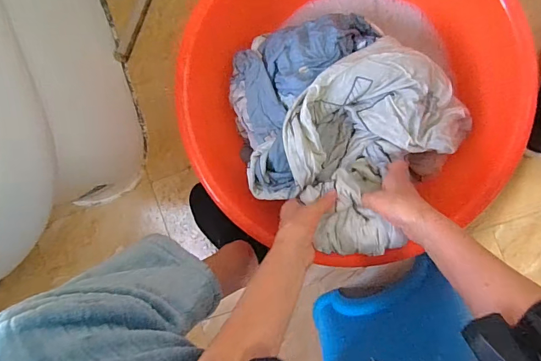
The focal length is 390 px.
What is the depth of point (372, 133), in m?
0.487
